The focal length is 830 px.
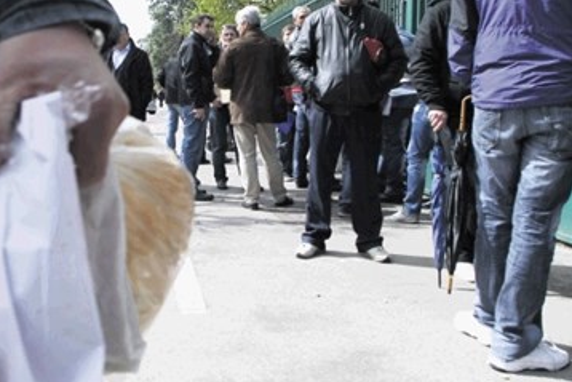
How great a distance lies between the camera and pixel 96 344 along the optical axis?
2.95 ft

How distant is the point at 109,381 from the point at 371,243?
204 inches

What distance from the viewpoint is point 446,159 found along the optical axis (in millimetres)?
5068

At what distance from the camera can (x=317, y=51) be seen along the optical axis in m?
6.42

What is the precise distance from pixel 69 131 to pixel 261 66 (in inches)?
313

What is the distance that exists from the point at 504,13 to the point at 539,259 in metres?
1.13

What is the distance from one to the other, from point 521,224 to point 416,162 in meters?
4.06

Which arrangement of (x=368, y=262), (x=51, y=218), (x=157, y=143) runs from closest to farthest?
(x=51, y=218) → (x=157, y=143) → (x=368, y=262)

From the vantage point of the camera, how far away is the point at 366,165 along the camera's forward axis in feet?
20.9

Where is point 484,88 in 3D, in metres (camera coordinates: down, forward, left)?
(-0.48, 4.00, -0.93)

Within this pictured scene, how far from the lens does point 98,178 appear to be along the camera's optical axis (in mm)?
936

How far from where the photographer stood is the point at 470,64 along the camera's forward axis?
166 inches

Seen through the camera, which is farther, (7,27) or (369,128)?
(369,128)

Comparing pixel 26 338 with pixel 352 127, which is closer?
pixel 26 338

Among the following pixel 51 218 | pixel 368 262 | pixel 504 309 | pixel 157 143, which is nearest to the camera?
pixel 51 218

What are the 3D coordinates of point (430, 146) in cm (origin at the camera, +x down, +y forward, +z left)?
(-42, 781, -132)

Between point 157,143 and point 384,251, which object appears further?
point 384,251

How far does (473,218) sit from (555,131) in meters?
1.32

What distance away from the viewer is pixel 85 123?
87cm

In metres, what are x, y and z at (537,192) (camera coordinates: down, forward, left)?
(0.00, 3.85, -1.12)

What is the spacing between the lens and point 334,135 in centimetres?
640

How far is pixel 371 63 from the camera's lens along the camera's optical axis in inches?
245

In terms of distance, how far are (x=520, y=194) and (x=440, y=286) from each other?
5.31ft
